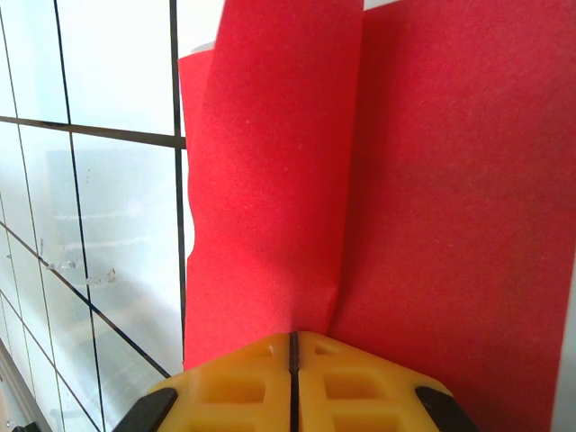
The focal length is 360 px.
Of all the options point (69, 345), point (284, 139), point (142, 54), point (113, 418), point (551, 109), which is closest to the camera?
point (551, 109)

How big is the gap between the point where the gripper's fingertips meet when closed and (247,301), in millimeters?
18

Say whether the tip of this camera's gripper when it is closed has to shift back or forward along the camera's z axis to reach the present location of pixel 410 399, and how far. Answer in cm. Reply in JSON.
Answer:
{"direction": "back", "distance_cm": 3.4}

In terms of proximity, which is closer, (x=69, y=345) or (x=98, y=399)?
(x=98, y=399)

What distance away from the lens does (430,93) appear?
0.061 metres

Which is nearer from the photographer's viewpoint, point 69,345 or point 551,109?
point 551,109

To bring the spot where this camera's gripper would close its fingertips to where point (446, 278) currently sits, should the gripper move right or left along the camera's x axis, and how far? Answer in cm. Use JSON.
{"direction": "right", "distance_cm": 2.7}

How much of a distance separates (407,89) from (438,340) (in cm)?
4.8

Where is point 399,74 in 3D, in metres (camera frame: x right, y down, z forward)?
(0.020, -0.026, 0.064)

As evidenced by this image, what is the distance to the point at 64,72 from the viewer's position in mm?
172

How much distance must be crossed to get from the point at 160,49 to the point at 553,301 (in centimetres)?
12.2

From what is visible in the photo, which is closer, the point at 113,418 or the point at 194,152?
the point at 194,152

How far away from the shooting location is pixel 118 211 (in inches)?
6.17

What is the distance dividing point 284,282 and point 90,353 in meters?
0.198

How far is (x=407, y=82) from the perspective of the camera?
0.063m

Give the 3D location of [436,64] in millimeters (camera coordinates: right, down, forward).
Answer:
(25, -26, 60)

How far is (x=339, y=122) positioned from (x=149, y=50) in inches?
3.31

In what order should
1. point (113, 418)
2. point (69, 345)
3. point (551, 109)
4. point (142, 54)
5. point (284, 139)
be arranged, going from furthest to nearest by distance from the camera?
point (69, 345), point (113, 418), point (142, 54), point (284, 139), point (551, 109)

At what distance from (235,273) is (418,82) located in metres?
0.062

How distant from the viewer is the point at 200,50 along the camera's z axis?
101 millimetres

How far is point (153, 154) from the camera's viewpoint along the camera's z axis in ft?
0.420

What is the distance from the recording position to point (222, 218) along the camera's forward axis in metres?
0.087

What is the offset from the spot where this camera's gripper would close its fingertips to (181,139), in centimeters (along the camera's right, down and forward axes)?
(-3.7, -6.0, 2.2)

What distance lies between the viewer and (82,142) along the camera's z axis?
0.171 metres

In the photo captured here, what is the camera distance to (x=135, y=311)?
0.164 meters

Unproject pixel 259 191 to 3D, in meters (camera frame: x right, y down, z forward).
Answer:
(-0.006, -0.006, 0.078)

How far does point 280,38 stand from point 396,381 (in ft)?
0.221
